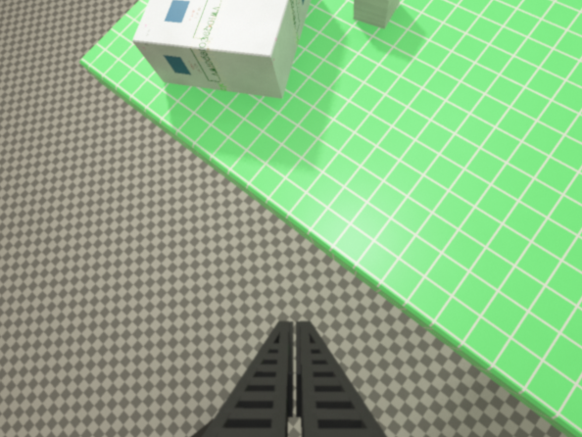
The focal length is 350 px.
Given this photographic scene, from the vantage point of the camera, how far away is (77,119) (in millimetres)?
1185

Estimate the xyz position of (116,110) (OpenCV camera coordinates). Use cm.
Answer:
(-59.0, -36.5, 117.3)

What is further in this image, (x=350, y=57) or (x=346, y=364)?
(x=346, y=364)

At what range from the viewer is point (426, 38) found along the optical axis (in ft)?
0.774

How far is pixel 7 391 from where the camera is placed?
38.07 inches

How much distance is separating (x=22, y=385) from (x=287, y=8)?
3.964 ft

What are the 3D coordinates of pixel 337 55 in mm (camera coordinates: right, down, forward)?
(32, -114, 242)

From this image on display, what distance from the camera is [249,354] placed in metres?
0.905

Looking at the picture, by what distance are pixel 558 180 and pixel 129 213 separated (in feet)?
3.529

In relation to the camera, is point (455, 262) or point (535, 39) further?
point (535, 39)

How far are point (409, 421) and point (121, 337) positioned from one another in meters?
0.768

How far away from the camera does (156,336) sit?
950 millimetres

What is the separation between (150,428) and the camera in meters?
0.890

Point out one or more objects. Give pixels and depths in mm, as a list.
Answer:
- cube (376, 0): 225 mm
- box (225, 32): 208 mm

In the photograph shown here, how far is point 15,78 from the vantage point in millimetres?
1275

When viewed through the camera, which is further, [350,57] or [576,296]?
[350,57]

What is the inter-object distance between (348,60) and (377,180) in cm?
9.1

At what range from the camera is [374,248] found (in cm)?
20.4
